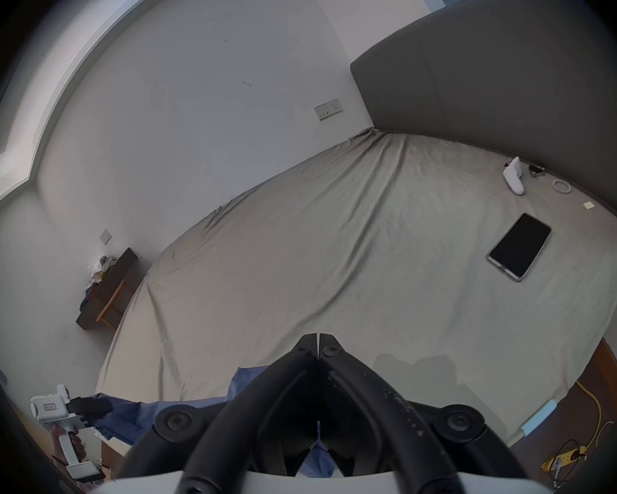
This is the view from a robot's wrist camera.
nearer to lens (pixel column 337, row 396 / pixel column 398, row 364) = pixel column 337, row 396
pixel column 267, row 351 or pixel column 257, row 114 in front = pixel column 267, row 351
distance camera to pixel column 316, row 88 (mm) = 1049
